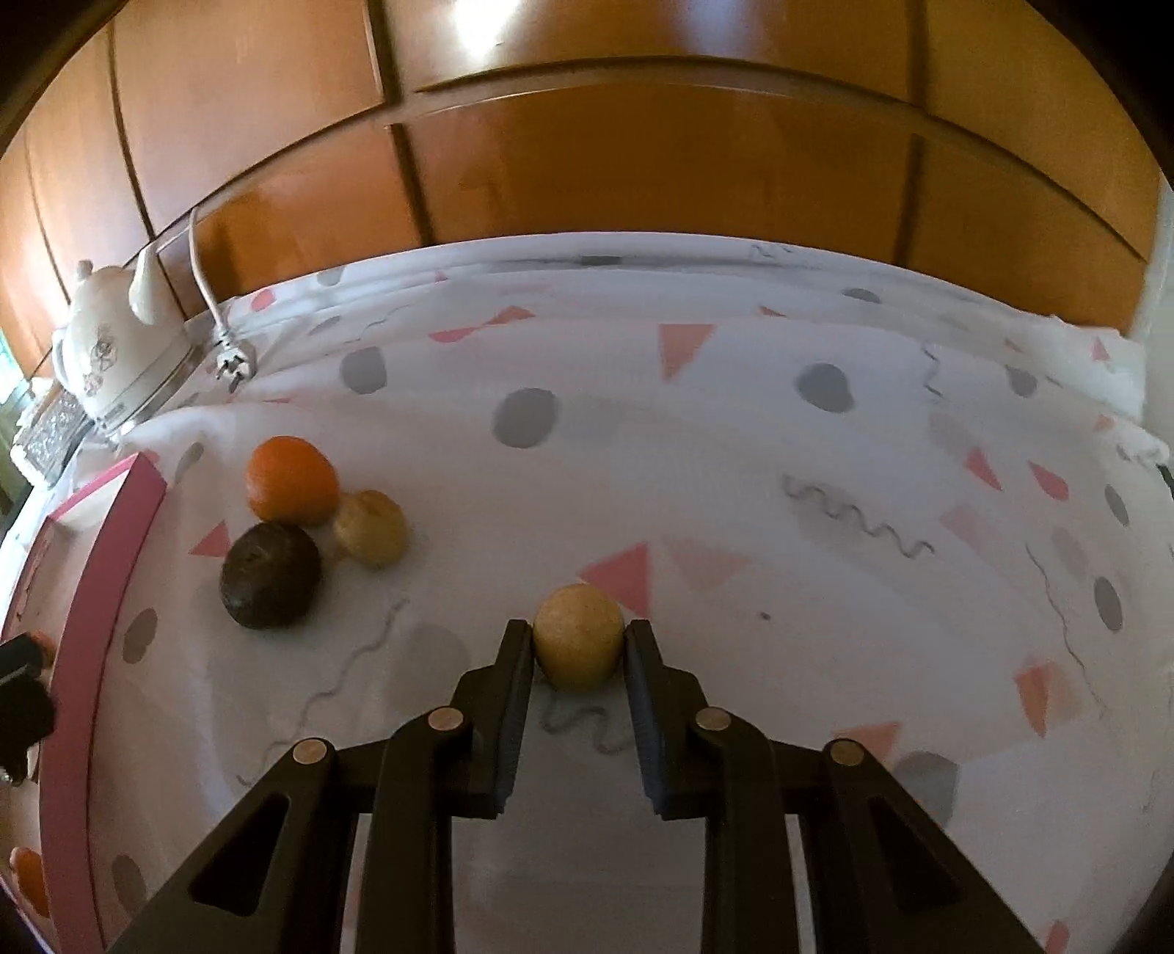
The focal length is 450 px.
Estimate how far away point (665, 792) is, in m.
0.064
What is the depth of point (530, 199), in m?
0.275
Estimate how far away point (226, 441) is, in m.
0.201
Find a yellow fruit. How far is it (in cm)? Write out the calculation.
Position in the image: (577, 621)
Edges: (578, 583), (578, 690)
Apparent size = 690 - 583 = 107 px
Actual size: about 2.8 cm
Distance from the camera = focal length * actual size / apparent size = 450 * 2.8 / 107 = 11.8 cm
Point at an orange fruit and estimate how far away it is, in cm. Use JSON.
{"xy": [291, 485], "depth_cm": 14.2}
